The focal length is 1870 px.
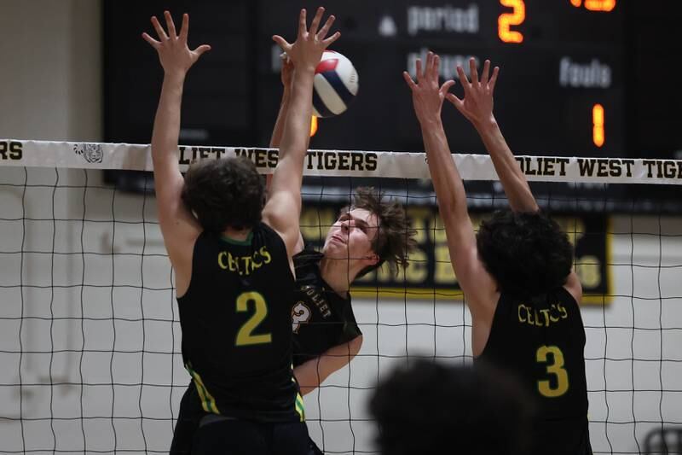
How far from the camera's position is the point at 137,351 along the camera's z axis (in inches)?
466

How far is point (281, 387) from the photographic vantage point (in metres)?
5.88

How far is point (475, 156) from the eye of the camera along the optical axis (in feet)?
27.4

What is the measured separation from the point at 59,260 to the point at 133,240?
1.76 feet

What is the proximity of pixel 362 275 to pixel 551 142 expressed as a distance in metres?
4.51

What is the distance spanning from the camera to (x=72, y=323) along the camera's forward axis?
514 inches

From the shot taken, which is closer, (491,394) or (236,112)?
(491,394)

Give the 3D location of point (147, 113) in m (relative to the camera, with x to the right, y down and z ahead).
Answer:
(-1.28, -0.76, 12.47)

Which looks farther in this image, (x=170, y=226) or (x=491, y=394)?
(x=170, y=226)

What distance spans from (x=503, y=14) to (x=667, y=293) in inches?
106

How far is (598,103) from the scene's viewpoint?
13336 millimetres

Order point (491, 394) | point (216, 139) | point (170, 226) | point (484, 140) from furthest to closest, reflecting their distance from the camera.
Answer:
point (216, 139)
point (484, 140)
point (170, 226)
point (491, 394)

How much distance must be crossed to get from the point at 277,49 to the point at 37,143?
5236 millimetres

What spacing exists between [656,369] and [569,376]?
8981mm

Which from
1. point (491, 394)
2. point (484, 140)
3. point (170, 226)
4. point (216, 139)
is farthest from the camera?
point (216, 139)

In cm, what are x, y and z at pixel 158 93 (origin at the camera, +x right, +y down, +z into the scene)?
(-122, -89, 1248)

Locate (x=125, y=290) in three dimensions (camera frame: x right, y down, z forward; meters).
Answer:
(-1.53, 0.45, 13.29)

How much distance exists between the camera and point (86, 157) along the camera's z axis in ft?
25.7

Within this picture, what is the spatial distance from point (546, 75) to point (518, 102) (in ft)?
1.00

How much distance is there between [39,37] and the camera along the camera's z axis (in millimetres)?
13414

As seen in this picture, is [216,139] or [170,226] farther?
[216,139]

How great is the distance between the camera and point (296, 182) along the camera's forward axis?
251 inches

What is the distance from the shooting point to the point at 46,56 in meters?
13.4
